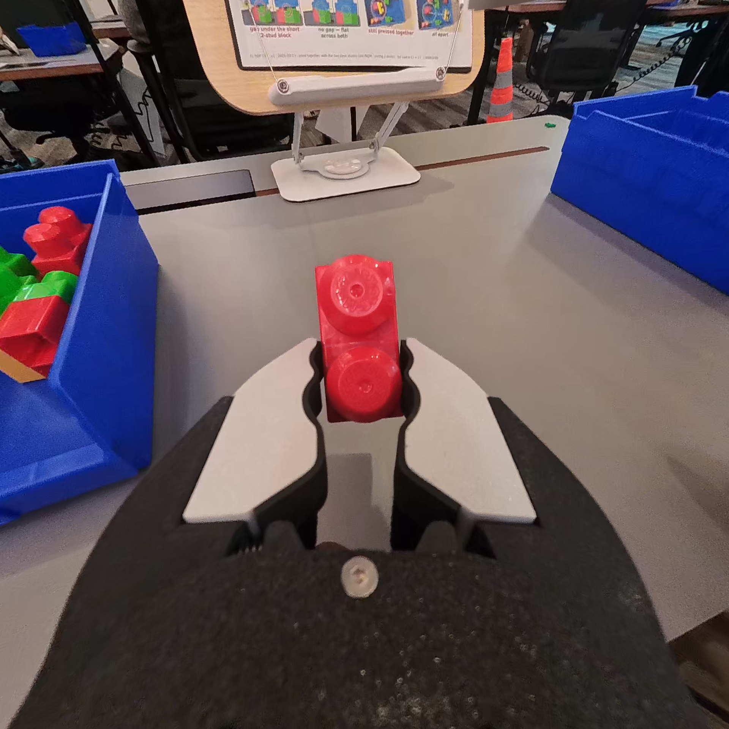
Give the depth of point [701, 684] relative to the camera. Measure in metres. 0.192 m
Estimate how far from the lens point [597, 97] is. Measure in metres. 2.522 m
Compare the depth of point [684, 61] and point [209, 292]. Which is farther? point [684, 61]
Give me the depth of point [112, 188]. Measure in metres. 0.264 m
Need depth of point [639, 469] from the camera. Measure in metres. 0.207 m
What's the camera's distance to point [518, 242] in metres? 0.378 m
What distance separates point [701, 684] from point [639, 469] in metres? 0.133 m
